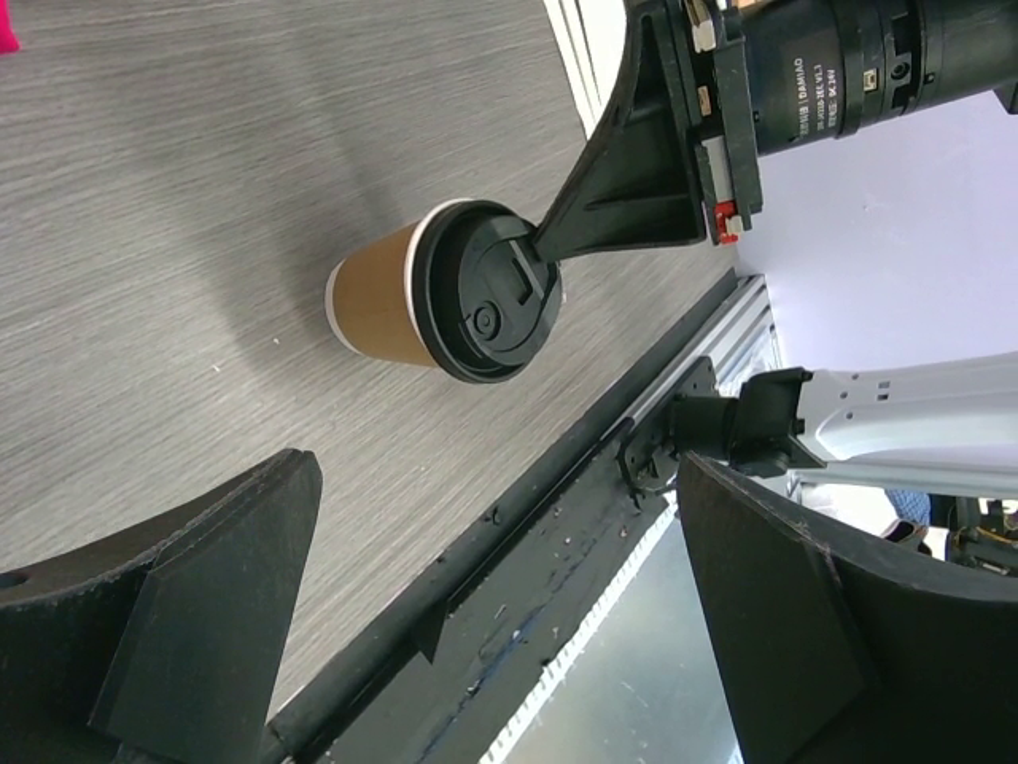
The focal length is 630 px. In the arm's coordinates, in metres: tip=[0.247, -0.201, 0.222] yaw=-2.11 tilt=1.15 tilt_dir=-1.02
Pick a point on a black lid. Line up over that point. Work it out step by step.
Black lid: at (485, 295)
Where the gripper would land: (178, 442)
Offset right in the picture ≈ 0.093 m
Offset up in the picture ≈ 0.067 m
Picture right, in the arm's axes = (cos(yaw), sin(yaw)) = (cos(-2.11), sin(-2.11)) = (-0.513, -0.858)
Picture up, in the arm's axes = (-sin(yaw), cos(yaw)) = (0.858, -0.513)
Move = offset right × picture right + offset up × picture up = 0.093 × (-0.513, -0.858) + 0.067 × (0.858, -0.513) = (0.010, -0.114) m
New position = tip + move = (0.247, -0.201) + (0.010, -0.114) = (0.257, -0.315) m
Length of the move = √(0.010² + (-0.114)²) = 0.114 m
Already lined up (within 0.02 m)? 0.114 ≥ 0.02, so no
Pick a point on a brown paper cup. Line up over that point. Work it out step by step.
Brown paper cup: at (369, 290)
Where the gripper would land: (178, 442)
Offset right in the picture ≈ 0.067 m
Offset up in the picture ≈ 0.074 m
Picture right, in the arm's axes = (cos(yaw), sin(yaw)) = (cos(-2.11), sin(-2.11)) = (-0.513, -0.858)
Picture up, in the arm's axes = (-sin(yaw), cos(yaw)) = (0.858, -0.513)
Move = offset right × picture right + offset up × picture up = 0.067 × (-0.513, -0.858) + 0.074 × (0.858, -0.513) = (0.029, -0.095) m
New position = tip + move = (0.247, -0.201) + (0.029, -0.095) = (0.276, -0.296) m
Length of the move = √(0.029² + (-0.095)²) = 0.099 m
Already lined up (within 0.02 m)? 0.099 ≥ 0.02, so no
